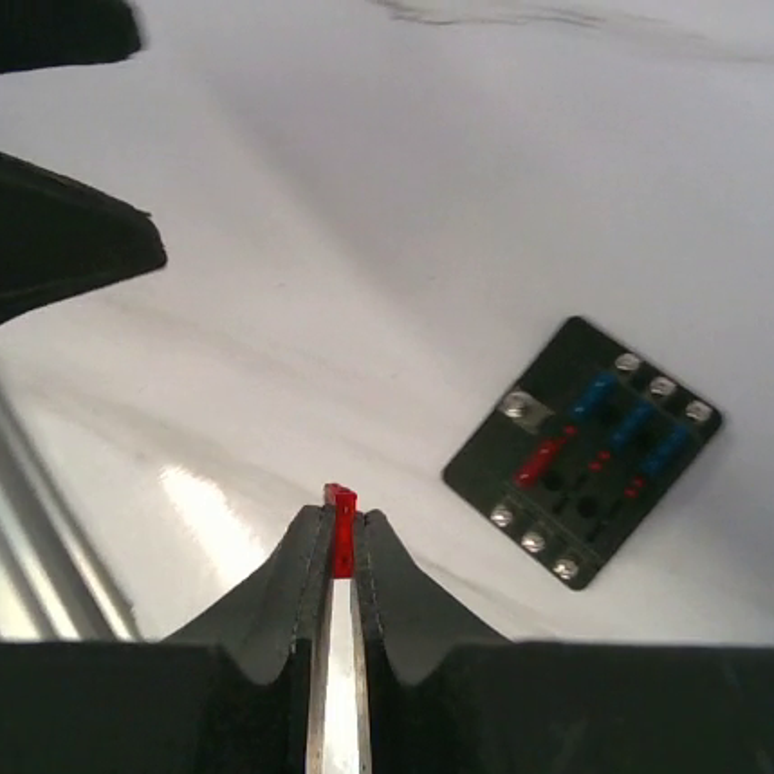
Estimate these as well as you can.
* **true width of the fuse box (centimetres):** 8
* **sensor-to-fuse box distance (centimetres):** 25
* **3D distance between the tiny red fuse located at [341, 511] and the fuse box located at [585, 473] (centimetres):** 14
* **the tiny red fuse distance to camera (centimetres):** 14
